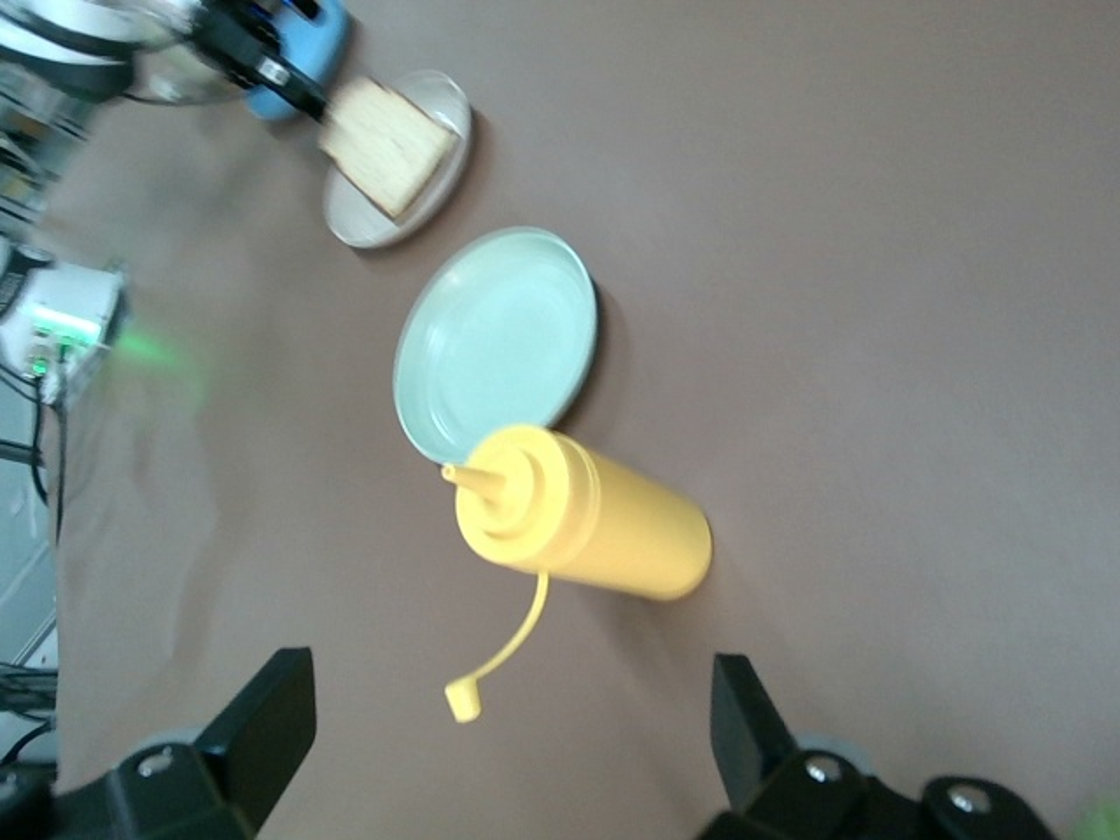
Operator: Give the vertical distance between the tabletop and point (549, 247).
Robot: Roughly 1.8 cm
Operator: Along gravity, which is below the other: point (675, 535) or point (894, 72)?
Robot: Point (894, 72)
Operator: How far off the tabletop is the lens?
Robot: Roughly 38.4 cm
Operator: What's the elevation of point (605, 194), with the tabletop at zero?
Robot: Roughly 0.0 cm
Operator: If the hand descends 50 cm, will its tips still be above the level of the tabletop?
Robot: No
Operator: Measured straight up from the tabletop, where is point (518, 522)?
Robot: Roughly 16.7 cm
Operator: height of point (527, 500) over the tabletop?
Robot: Roughly 16.9 cm
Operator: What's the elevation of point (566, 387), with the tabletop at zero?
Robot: Roughly 1.8 cm
